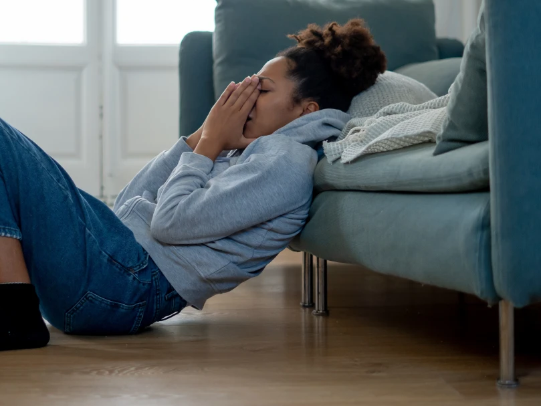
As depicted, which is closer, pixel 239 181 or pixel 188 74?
pixel 239 181

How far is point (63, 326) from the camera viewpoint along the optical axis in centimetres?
146

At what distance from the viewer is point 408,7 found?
2.55 m

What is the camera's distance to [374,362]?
1343mm

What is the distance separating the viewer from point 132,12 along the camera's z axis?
12.3ft

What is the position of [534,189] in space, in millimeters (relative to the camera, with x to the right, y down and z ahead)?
(354, -18, 1102)

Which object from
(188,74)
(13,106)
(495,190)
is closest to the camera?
(495,190)

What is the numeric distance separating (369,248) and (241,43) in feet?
3.56

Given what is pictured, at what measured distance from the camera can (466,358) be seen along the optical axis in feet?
4.51

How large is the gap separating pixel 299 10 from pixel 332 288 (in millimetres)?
835

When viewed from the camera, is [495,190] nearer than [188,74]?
Yes

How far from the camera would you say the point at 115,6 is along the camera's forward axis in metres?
3.66

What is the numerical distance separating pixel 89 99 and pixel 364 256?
2.48 m

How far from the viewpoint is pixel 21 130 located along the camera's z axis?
11.6 ft

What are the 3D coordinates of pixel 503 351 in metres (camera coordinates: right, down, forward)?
(0.34, 0.21, 1.19)

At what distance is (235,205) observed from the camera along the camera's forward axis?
1.35 m

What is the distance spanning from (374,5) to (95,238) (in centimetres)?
147

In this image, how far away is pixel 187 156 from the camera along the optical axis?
4.81ft

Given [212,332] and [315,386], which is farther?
[212,332]

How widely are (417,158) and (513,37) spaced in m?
0.27

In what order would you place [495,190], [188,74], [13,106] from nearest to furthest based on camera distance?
[495,190]
[188,74]
[13,106]

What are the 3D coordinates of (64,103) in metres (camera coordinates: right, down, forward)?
(-0.94, -0.46, 3.61)

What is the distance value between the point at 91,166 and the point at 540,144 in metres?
2.83
